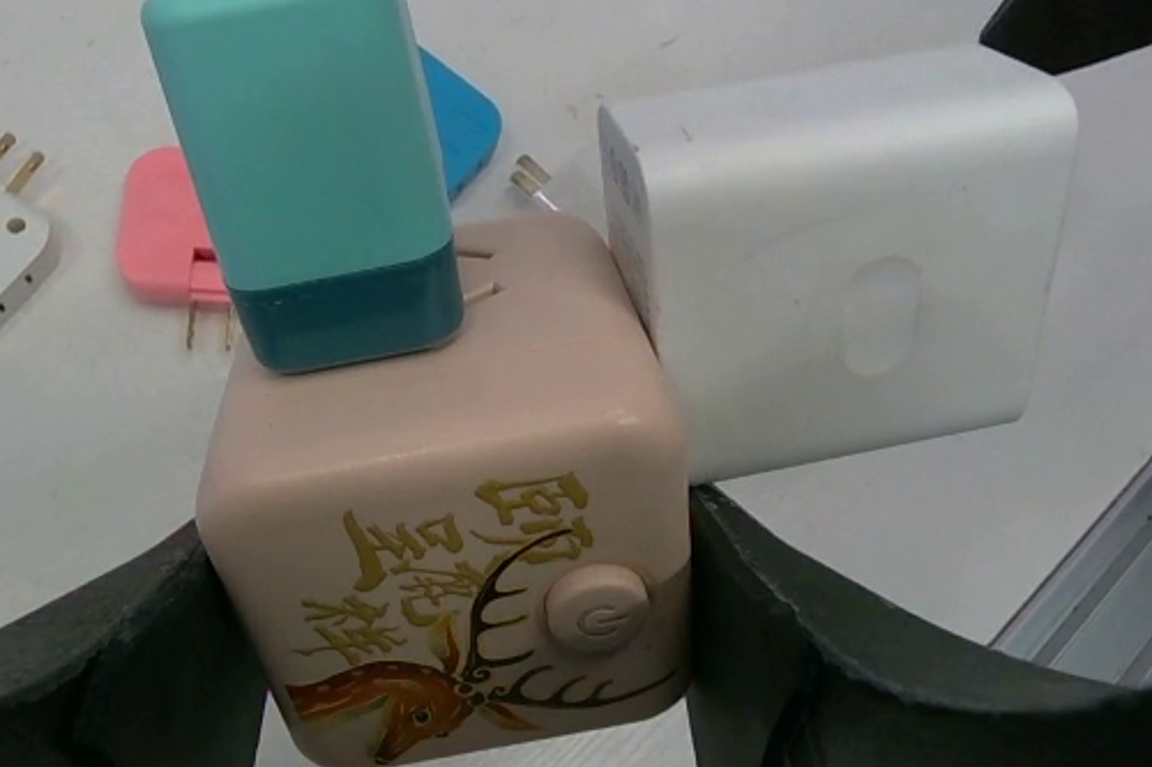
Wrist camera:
Would taping a card over the left half of the image leave the white plug located at [835, 233] mostly uncovered?
(1) no (2) yes
2
For a viewer looking at a mirror reflection of this photo, which item sits on the left-hand side, the teal plug located at [282, 47] or the white plug located at [835, 233]?
(1) the white plug (2) the teal plug
1
